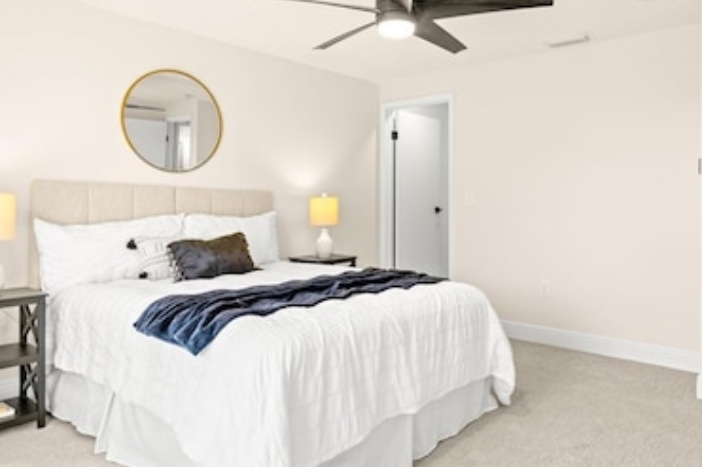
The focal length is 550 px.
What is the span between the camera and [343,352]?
2239 millimetres

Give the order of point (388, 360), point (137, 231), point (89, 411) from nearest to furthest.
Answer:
point (388, 360)
point (89, 411)
point (137, 231)

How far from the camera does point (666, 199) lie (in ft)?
12.9

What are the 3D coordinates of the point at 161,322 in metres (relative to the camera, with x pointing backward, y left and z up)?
(-2.48, 0.80, -0.38)

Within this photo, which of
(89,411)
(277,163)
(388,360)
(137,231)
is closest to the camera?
(388,360)

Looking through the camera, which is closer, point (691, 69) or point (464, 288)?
point (464, 288)

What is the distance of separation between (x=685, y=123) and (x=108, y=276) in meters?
4.04

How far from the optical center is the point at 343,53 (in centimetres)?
477

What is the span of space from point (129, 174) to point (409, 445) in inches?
107

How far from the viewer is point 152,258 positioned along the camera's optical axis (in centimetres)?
364

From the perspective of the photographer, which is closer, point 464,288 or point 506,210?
point 464,288

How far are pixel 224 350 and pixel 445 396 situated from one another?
1.22m

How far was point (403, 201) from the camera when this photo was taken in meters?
6.32

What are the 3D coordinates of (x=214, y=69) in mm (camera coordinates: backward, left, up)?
(-4457, 1060, 1312)

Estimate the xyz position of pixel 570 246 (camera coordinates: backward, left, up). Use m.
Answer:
(-4.54, -1.87, -0.11)

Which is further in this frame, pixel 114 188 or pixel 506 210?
pixel 506 210

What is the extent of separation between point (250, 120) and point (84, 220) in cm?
158

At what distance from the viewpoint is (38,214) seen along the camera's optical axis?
3550 mm

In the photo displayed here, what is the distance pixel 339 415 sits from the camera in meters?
2.19

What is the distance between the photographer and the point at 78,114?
376 cm

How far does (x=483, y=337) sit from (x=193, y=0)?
2755 millimetres

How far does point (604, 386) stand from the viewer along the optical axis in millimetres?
3554

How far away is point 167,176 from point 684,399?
382 centimetres
